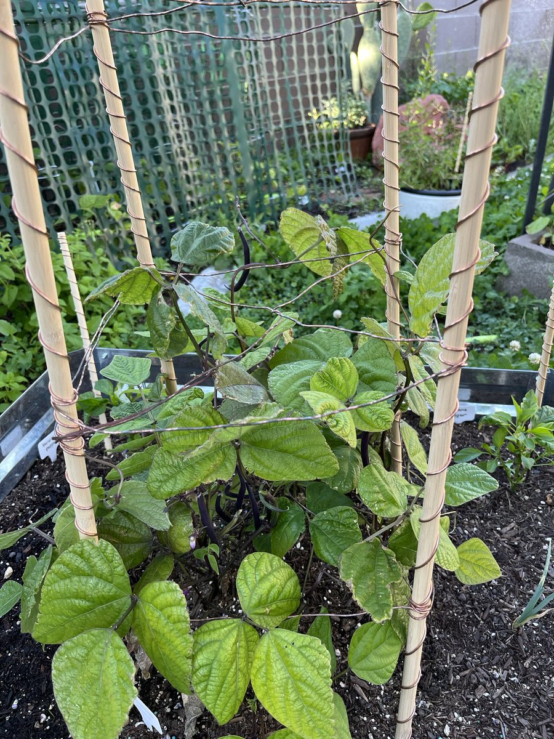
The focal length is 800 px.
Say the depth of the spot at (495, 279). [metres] Maybe 2.20 m.
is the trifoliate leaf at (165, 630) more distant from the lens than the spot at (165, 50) no
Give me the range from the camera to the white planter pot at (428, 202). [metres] Roughly 2.74 m from the viewpoint.
